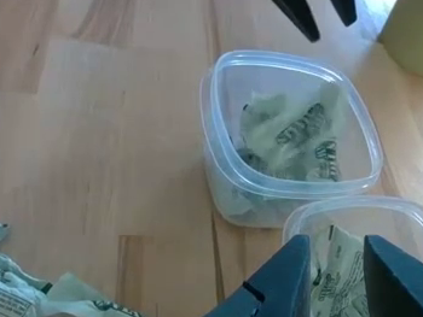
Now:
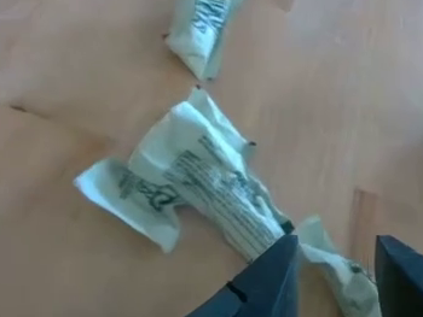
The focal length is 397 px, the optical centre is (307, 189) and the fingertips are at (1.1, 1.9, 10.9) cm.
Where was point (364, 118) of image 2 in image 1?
[124, 170]
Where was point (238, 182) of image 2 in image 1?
out of view
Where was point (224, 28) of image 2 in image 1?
out of view
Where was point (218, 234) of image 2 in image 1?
out of view
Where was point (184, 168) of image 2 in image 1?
out of view
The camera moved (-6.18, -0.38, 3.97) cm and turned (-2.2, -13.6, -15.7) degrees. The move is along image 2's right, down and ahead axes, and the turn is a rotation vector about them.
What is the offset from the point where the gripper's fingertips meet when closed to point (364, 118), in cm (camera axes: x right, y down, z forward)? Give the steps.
In image 1: (124, 170)
Lens distortion: small
With the camera's turn undone = (124, 170) rotated by (2.2, 13.6, 15.7) degrees = (240, 123)
Shift in x = 240 − 364 = -124 px
Pixels from centre = 240 − 307 = -67 px
Depth = (focal length × move right − pixels from centre × move ahead) / shift = (397 × (-6.18) − (-67) × 3.97) / (-124) = (-2453.46 − (-265.99)) / (-124) = -2187.47 / (-124) = 17.6 cm
Right of the camera = (x − centre x) × depth / focal length = (364 − 307) × 17.6 / 397 = 2.5 cm
Down from the camera = (y − centre y) × depth / focal length = (118 − 189) × 17.6 / 397 = -3.1 cm
Offset = (right, down, depth) − fingertips = (2.5, -3.1, 17.6) − (1.1, 1.9, 10.9) = (1.4, -5.0, 6.7) cm
Is that point where the fingertips would close? no
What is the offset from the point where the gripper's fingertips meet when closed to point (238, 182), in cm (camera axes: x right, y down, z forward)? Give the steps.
In image 1: out of view, so can't triangulate
Depth by eye ≈ 12.6 cm
Right of the camera = (x − centre x) × depth / focal length = (238 − 307) × 12.6 / 397 = -2.2 cm
Down from the camera = (y − centre y) × depth / focal length = (182 − 189) × 12.6 / 397 = -0.2 cm
Offset = (right, down, depth) − fingertips = (-2.2, -0.2, 12.6) − (1.1, 1.9, 10.9) = (-3.3, -2.1, 1.7) cm
Is that point where the fingertips would close? no
